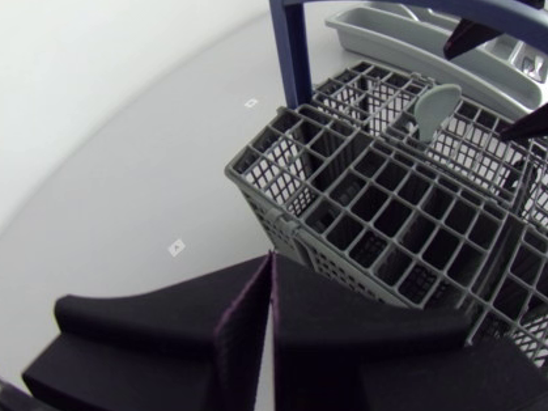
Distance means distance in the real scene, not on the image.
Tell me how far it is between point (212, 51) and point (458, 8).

59.6 cm.

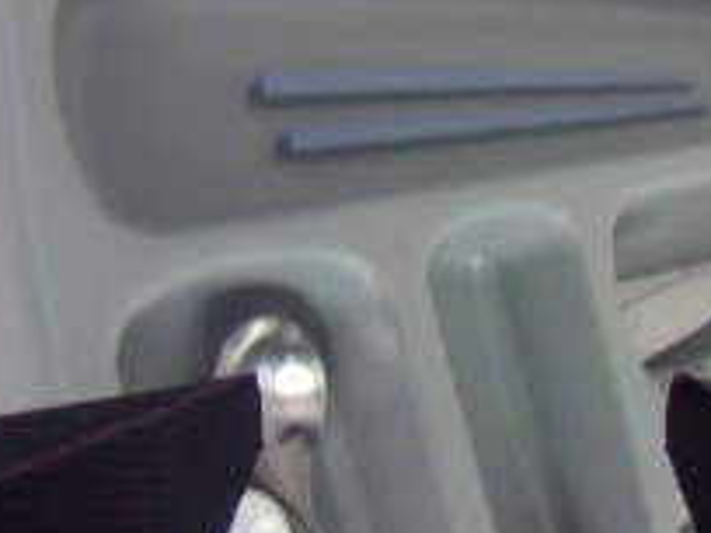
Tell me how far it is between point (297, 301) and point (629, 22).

18.3 cm.

